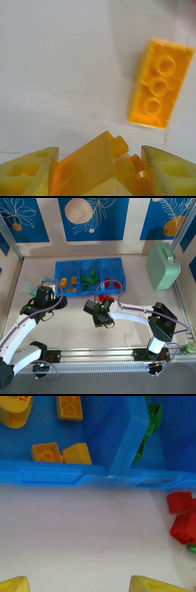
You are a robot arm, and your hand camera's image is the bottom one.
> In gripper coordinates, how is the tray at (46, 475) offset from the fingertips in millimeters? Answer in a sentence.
Travel 35mm to the left, 18mm up and 140mm forward.
